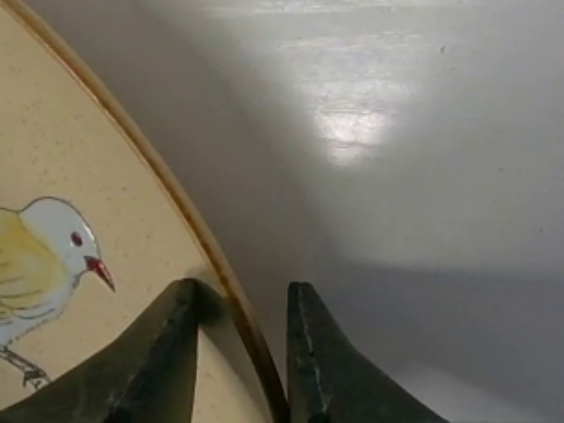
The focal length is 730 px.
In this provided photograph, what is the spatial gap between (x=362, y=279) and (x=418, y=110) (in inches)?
1.42

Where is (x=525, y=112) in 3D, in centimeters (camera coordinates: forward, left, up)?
(11.8, -3.9, 1.6)

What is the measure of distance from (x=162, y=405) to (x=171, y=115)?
0.261ft

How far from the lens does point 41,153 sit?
0.496 feet

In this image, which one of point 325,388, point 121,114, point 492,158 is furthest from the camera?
point 121,114

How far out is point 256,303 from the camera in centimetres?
15.8

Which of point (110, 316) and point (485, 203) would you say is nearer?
point (485, 203)

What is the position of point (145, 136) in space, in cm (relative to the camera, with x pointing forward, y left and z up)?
(15.6, 2.9, 1.6)

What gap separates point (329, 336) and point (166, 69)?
0.07 meters

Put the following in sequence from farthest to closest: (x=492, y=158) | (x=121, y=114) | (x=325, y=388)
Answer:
(x=121, y=114), (x=492, y=158), (x=325, y=388)

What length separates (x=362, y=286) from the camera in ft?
0.47

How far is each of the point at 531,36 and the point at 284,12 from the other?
4.3 cm

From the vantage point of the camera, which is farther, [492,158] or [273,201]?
[273,201]

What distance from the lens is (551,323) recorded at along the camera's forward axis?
0.422 ft

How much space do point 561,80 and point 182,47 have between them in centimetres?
7.1

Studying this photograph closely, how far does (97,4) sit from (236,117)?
0.04 meters

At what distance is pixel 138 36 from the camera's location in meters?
0.15

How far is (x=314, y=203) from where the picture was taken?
0.468 ft

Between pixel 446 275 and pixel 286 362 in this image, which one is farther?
pixel 446 275

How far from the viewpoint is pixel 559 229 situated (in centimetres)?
12.2

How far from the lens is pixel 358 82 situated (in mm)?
130

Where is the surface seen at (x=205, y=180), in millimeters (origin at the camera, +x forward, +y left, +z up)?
(153, 16, 6)

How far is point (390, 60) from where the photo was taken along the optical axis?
12.5 centimetres
